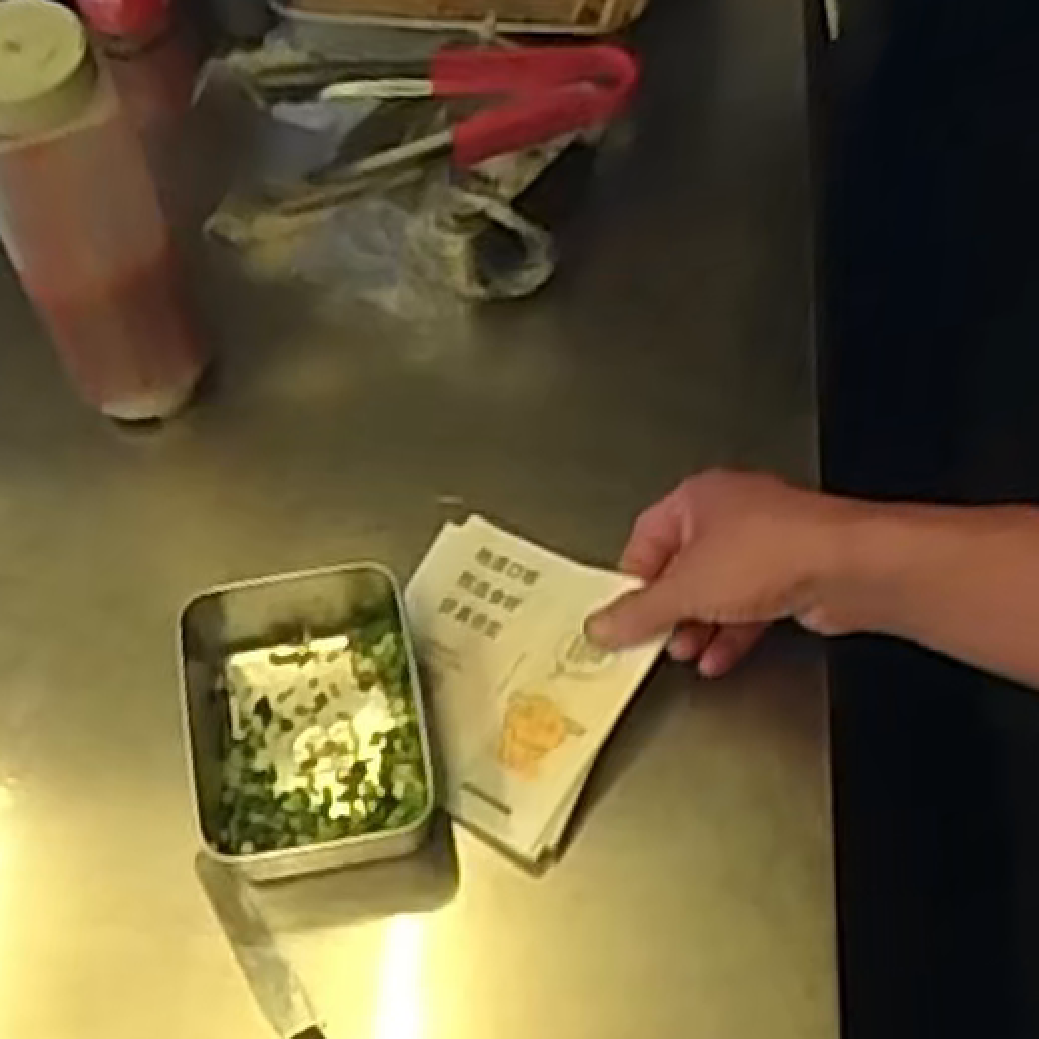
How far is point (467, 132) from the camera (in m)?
0.77
